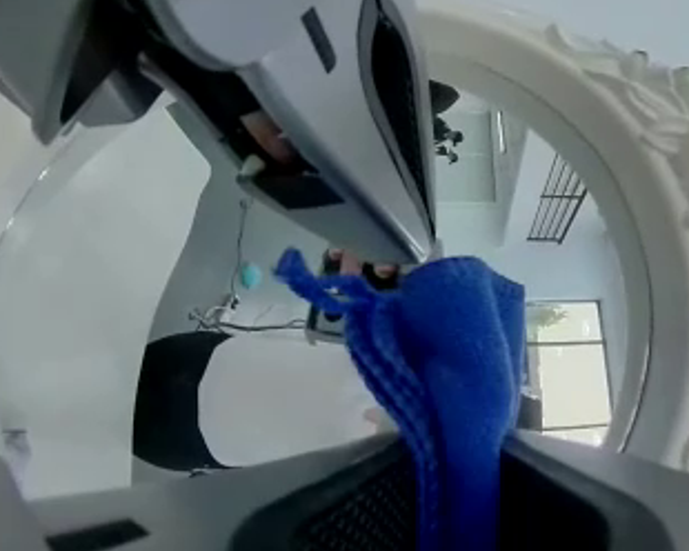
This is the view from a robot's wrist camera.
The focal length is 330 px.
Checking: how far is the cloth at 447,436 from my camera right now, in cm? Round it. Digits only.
8
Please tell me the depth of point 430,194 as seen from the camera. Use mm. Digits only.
121
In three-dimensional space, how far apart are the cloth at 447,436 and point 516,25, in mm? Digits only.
248
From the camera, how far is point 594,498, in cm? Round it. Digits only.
4
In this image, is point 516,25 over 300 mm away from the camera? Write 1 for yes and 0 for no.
0
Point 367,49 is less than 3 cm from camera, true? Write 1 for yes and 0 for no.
0
